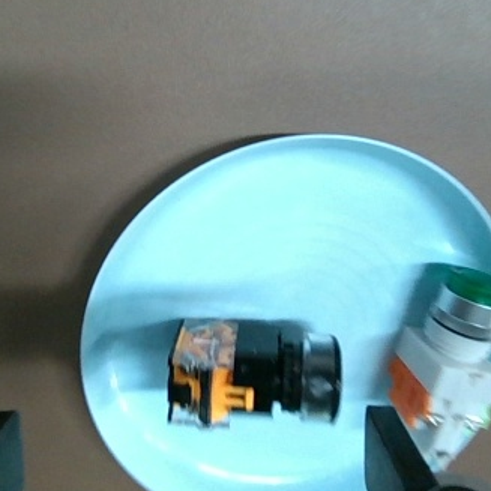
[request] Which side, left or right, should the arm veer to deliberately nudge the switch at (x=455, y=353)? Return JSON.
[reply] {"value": "right"}
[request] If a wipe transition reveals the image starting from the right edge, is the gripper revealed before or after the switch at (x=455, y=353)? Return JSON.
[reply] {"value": "after"}
